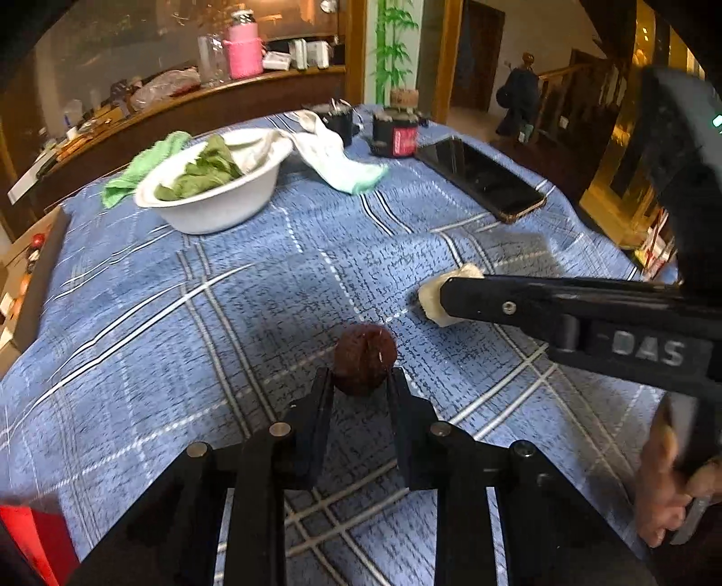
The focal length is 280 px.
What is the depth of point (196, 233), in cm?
19.6
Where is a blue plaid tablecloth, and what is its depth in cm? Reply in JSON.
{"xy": [252, 288], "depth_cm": 15.1}
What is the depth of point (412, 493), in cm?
10.4
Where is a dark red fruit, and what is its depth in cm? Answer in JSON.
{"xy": [365, 359], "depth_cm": 11.9}
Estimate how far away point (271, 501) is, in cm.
4.9
